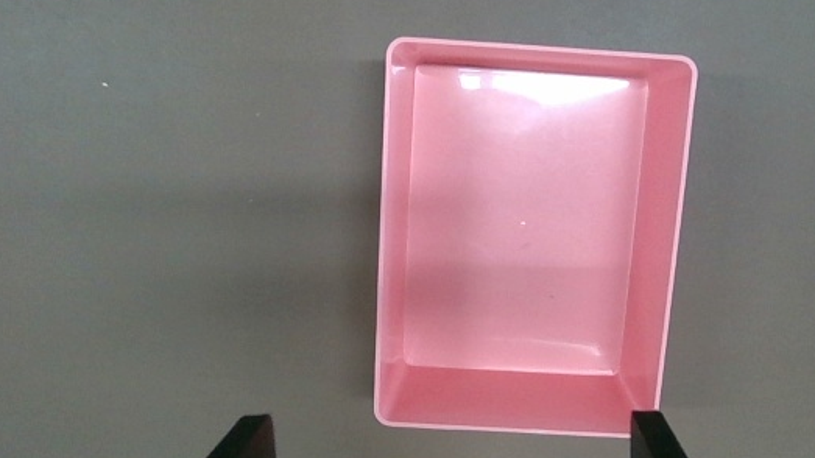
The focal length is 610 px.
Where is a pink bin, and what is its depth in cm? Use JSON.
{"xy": [527, 248], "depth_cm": 58.6}
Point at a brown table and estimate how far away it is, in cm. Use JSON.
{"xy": [178, 139], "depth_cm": 56.7}
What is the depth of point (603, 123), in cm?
56.8
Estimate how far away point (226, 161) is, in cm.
57.1
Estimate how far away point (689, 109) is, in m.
0.474
